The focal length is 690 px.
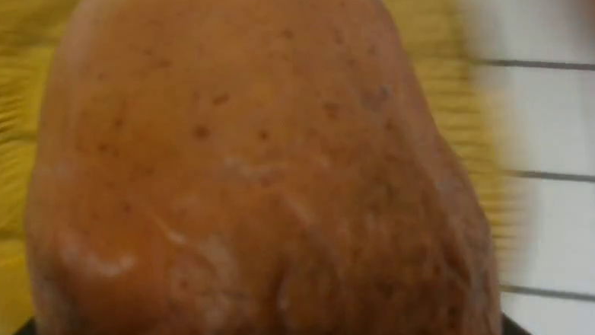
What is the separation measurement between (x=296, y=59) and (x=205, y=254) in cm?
2.3

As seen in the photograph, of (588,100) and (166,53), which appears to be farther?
(588,100)

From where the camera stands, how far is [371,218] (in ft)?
0.230

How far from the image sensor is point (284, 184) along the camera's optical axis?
68mm

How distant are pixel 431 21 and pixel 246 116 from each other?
181 mm

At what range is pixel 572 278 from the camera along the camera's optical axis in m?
0.249

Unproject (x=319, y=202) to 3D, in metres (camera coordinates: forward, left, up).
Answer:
(0.068, -0.002, -0.003)

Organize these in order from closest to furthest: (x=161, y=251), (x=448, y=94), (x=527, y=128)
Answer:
(x=161, y=251) → (x=448, y=94) → (x=527, y=128)

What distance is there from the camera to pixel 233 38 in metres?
0.073

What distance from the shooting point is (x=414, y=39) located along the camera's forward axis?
0.247 metres

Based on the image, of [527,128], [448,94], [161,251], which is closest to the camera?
[161,251]

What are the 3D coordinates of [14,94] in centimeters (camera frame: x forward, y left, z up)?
(26.5, 11.2, 2.9)

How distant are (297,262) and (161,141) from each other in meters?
0.018

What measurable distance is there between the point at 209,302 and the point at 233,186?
0.011m

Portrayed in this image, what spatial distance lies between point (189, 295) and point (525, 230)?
8.21 inches

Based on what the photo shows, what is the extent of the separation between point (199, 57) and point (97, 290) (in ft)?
0.086

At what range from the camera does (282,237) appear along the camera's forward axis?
66 mm

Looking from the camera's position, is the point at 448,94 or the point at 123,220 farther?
the point at 448,94

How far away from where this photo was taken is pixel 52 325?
0.073m

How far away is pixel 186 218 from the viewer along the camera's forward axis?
6.6cm

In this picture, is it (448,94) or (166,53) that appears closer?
(166,53)

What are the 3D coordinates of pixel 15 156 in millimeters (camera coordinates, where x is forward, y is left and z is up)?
(259, 109, 4)

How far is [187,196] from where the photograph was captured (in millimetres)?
67
